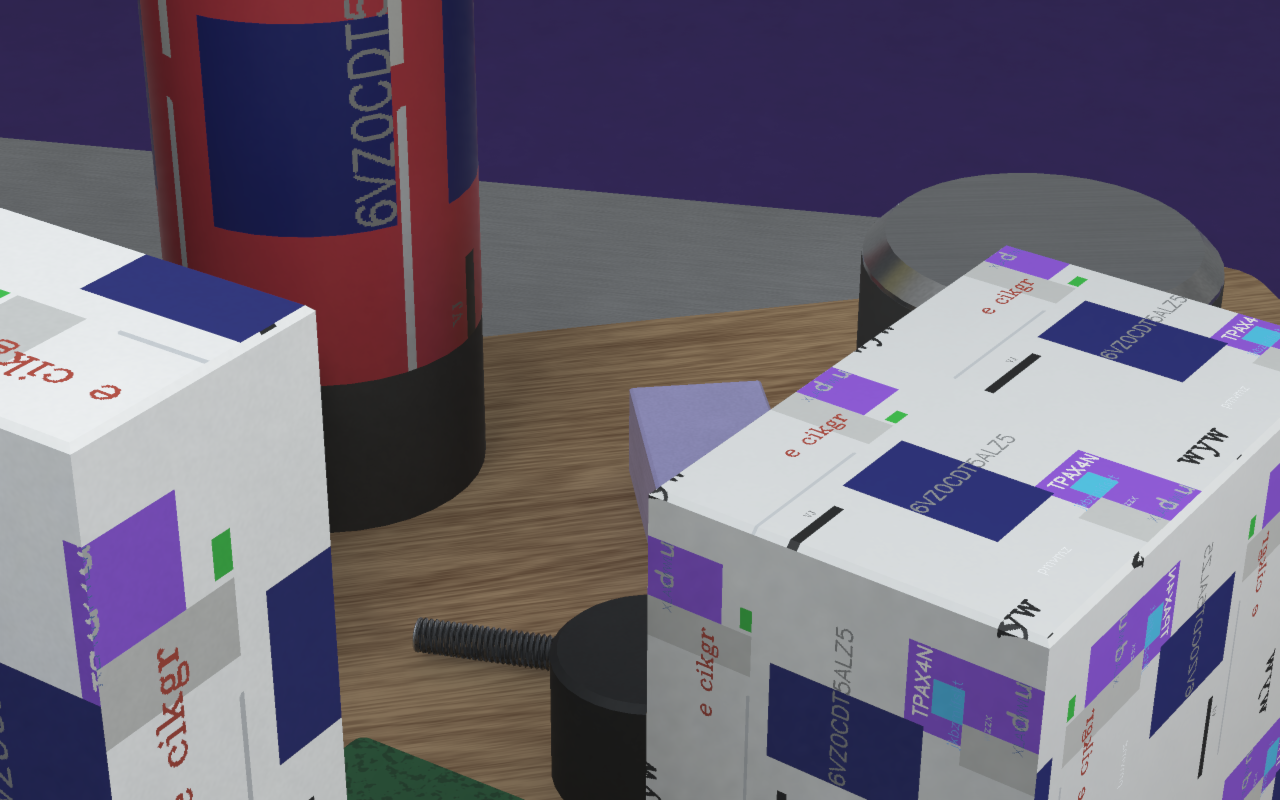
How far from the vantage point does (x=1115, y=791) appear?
31.7 centimetres

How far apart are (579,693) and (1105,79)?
8.230 feet

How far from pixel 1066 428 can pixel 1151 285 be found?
0.395ft

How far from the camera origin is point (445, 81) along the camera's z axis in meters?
0.561

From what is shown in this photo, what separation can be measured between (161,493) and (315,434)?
26mm

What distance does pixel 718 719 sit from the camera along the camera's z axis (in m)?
0.321

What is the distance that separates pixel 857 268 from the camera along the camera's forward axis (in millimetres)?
727

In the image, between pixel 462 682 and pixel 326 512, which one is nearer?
pixel 326 512

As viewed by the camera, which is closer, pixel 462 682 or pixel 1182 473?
pixel 1182 473

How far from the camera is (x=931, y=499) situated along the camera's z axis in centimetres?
31.1

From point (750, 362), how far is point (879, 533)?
0.371m

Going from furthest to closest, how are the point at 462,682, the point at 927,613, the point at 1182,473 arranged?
the point at 462,682, the point at 1182,473, the point at 927,613

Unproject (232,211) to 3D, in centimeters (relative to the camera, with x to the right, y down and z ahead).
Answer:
(-9.1, -4.2, 55.9)

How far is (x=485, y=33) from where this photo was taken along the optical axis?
301.8 cm

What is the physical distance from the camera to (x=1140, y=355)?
34.5cm

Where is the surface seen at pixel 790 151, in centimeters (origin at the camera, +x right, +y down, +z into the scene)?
(16.3, -27.0, 270.6)

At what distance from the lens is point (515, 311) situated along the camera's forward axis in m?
0.701

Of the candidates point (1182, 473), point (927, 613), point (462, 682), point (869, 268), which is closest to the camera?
point (927, 613)

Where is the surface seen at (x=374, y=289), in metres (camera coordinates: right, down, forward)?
(-0.061, -0.025, 0.569)

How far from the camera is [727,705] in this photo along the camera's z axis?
319mm

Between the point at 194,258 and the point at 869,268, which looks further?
the point at 194,258

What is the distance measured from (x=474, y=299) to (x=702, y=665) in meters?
0.289

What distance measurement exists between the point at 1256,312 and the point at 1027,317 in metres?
0.367
